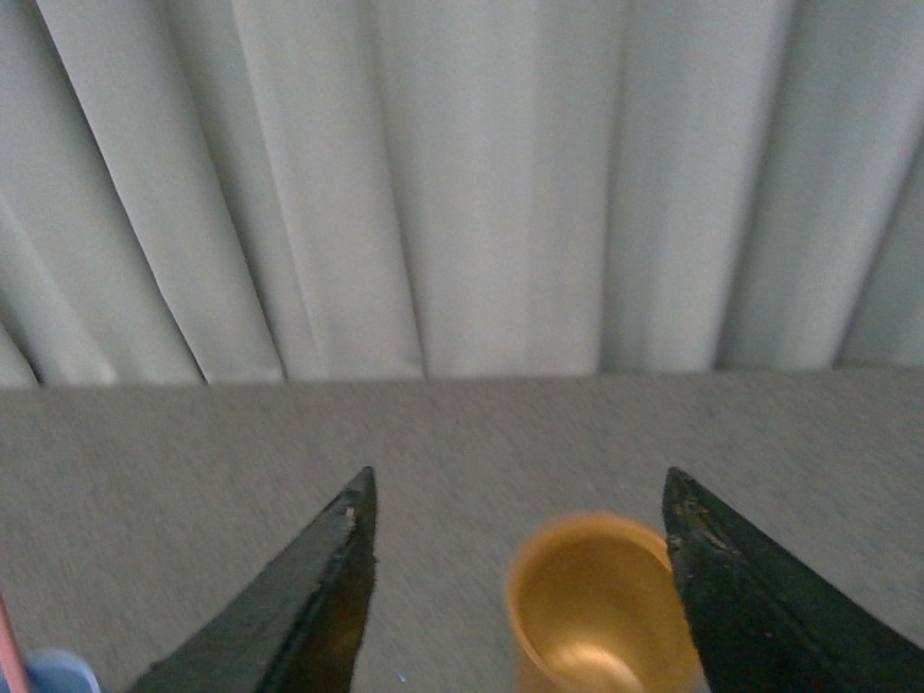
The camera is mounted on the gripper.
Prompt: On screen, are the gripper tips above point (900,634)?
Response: Yes.

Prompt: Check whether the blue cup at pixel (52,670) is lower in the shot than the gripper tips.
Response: Yes.

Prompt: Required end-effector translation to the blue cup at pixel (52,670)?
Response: 18.8 cm left, 17.6 cm down and 7.1 cm forward from the fingertips.

